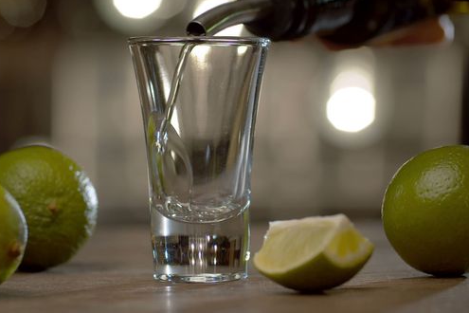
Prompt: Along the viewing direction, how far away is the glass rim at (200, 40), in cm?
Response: 54.0 centimeters

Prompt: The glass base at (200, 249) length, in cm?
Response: 3.4 centimeters

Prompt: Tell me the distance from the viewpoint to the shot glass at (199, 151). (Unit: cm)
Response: 54.6 centimeters

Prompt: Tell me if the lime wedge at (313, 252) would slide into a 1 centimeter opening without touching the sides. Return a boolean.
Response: false

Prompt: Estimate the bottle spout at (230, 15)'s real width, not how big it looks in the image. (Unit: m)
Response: 0.008 meters

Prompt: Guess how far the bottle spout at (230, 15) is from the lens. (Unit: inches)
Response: 22.4 inches

